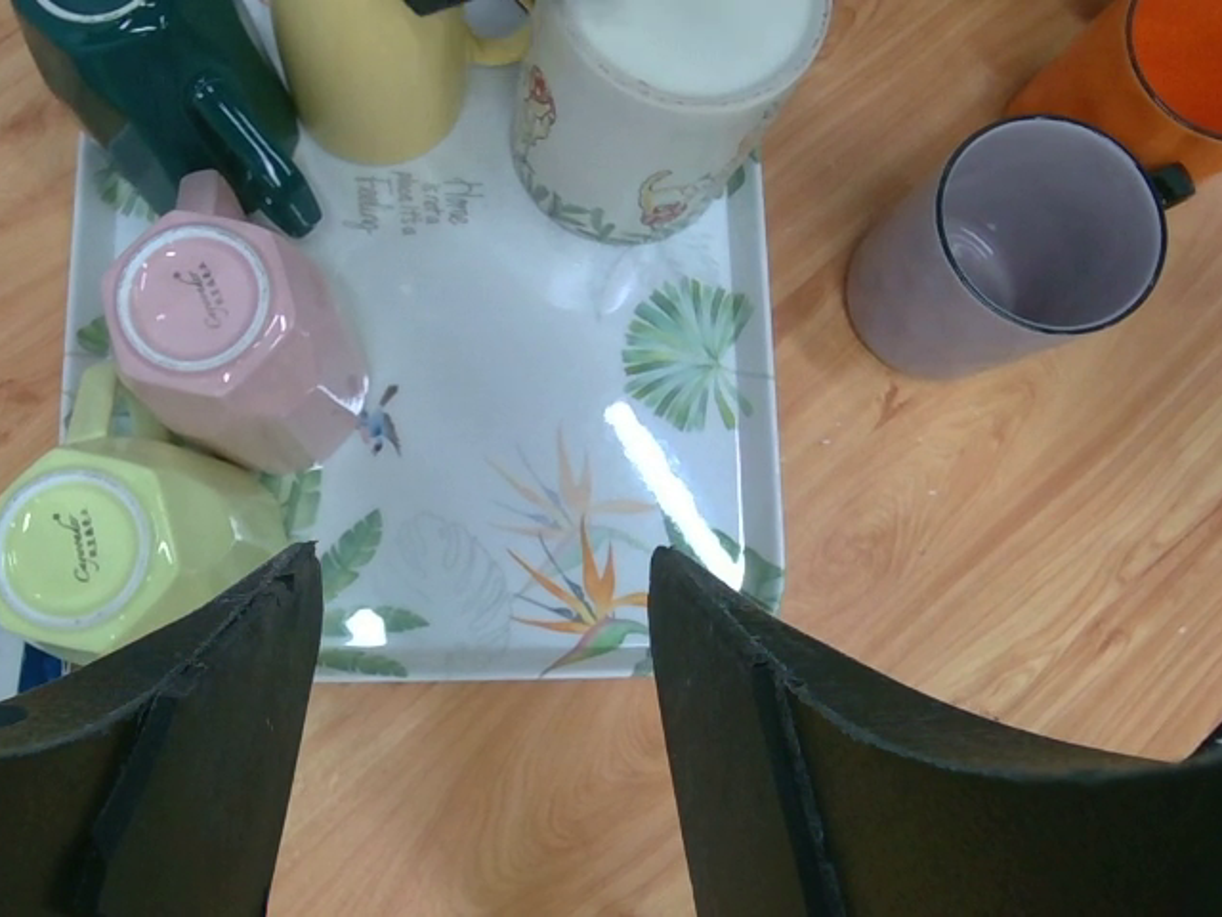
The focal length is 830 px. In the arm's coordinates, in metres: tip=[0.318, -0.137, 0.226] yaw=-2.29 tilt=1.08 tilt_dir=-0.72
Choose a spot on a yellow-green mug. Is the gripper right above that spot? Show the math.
Yellow-green mug: at (128, 526)
Spot straight below the gripper: (477, 598)
Gap right in the picture ~ -0.106 m
Gap up in the picture ~ 0.016 m
Picture right, in the arm's axes = (cos(yaw), sin(yaw)) = (cos(-2.29), sin(-2.29)) = (-0.659, -0.752)
Picture up, in the arm's axes = (-sin(yaw), cos(yaw)) = (0.752, -0.659)
Move = gap right * picture right + gap up * picture up = -0.106 * (-0.659, -0.752) + 0.016 * (0.752, -0.659) = (0.082, 0.069) m
Goal = tip + move = (0.318, -0.137) + (0.082, 0.069) = (0.400, -0.068) m
Distance to move = sqrt(0.082**2 + 0.069**2) = 0.107 m
Lined up (within 0.02 m)? 0.107 >= 0.02, so no
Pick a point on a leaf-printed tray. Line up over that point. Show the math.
Leaf-printed tray: at (562, 447)
Spot straight below the gripper: (477, 598)
Gap right in the picture ~ 0.036 m
Gap up in the picture ~ 0.066 m
Picture right, in the arm's axes = (cos(yaw), sin(yaw)) = (cos(-2.29), sin(-2.29)) = (-0.659, -0.752)
Picture up, in the arm's axes = (-sin(yaw), cos(yaw)) = (0.752, -0.659)
Move = gap right * picture right + gap up * picture up = 0.036 * (-0.659, -0.752) + 0.066 * (0.752, -0.659) = (0.026, -0.071) m
Goal = tip + move = (0.318, -0.137) + (0.026, -0.071) = (0.344, -0.208) m
Distance to move = sqrt(0.026**2 + (-0.071)**2) = 0.076 m
Lined up before the move (within 0.02 m)? 0.076 >= 0.02, so no
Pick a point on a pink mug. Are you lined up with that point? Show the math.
Pink mug: at (235, 352)
Spot straight below the gripper: (477, 598)
Gap right in the picture ~ -0.077 m
Gap up in the picture ~ 0.071 m
Picture right, in the arm's axes = (cos(yaw), sin(yaw)) = (cos(-2.29), sin(-2.29)) = (-0.659, -0.752)
Picture up, in the arm's axes = (-sin(yaw), cos(yaw)) = (0.752, -0.659)
Move = gap right * picture right + gap up * picture up = -0.077 * (-0.659, -0.752) + 0.071 * (0.752, -0.659) = (0.104, 0.011) m
Goal = tip + move = (0.318, -0.137) + (0.104, 0.011) = (0.422, -0.126) m
Distance to move = sqrt(0.104**2 + 0.011**2) = 0.105 m
Lined up (within 0.02 m)? 0.105 >= 0.02, so no
